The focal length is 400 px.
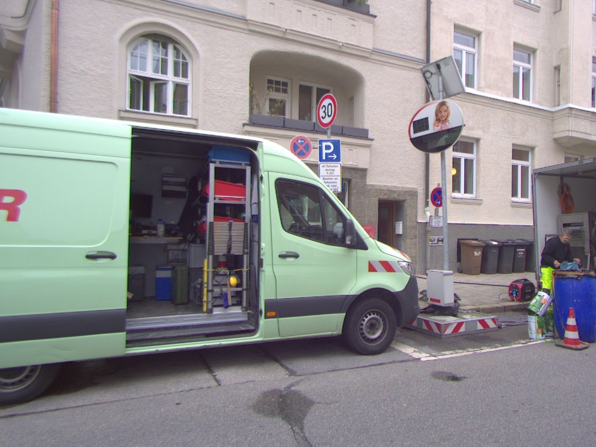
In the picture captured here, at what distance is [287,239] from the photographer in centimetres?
459

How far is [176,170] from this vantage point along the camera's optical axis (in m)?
5.87

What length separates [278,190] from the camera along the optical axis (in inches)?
185

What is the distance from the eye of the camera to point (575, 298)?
5.22m

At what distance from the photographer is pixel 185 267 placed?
563 cm

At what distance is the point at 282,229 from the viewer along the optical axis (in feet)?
15.2

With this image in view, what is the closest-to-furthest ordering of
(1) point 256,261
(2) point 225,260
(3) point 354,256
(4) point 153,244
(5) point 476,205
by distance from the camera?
(1) point 256,261 → (3) point 354,256 → (2) point 225,260 → (4) point 153,244 → (5) point 476,205

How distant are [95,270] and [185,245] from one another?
6.16 feet

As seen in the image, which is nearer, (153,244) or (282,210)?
(282,210)

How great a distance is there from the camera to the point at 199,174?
5785 mm

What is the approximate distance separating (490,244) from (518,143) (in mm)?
4244

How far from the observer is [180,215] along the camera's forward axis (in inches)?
231

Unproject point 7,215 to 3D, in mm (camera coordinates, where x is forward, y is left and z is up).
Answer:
(3678, 2480, 61)

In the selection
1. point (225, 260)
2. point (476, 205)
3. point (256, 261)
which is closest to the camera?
point (256, 261)

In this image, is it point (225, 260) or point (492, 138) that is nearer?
point (225, 260)

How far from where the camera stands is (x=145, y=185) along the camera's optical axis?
18.9 feet

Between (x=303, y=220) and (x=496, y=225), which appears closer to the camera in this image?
(x=303, y=220)

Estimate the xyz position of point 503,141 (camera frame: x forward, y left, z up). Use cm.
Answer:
(1376, -739, 284)

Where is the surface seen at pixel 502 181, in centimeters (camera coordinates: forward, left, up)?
(1374, -734, 147)

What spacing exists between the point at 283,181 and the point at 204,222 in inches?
39.5

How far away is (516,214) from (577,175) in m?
5.32

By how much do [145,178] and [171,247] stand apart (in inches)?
38.6

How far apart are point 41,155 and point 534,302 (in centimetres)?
628
